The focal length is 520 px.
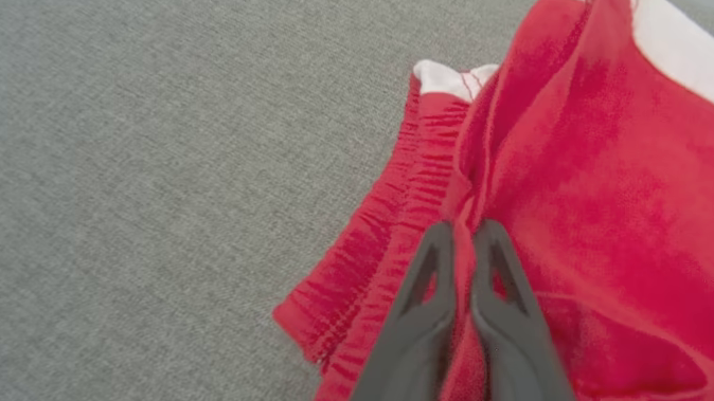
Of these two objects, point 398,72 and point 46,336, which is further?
point 398,72

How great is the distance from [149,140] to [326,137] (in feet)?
0.18

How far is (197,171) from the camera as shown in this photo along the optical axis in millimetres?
175

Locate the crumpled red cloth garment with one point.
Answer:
(704, 224)

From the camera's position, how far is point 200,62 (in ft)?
0.65

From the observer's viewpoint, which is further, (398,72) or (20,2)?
(20,2)

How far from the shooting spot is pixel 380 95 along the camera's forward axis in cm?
18.3

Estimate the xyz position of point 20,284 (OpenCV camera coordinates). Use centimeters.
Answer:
(-9.2, 2.4, 16.5)

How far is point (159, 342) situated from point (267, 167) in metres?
0.06

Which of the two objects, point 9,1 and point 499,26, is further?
point 9,1

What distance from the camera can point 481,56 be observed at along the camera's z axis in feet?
0.62

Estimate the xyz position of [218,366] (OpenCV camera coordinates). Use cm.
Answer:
(-3.6, 4.4, 14.7)

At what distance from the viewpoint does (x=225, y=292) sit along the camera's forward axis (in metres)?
0.16

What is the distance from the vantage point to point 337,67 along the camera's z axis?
19.1 centimetres

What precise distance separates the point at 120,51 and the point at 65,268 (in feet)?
0.26

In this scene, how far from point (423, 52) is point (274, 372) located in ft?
0.40

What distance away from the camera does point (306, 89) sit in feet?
0.61

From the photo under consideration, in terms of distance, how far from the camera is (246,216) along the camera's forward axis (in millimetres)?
166
